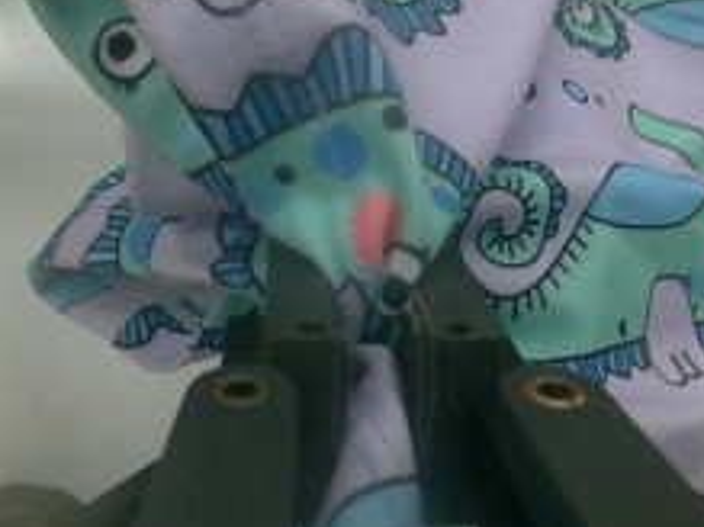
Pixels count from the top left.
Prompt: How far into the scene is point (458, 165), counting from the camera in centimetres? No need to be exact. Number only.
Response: 11

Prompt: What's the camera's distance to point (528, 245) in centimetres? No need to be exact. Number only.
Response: 13

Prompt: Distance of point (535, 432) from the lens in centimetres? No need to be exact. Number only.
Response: 7

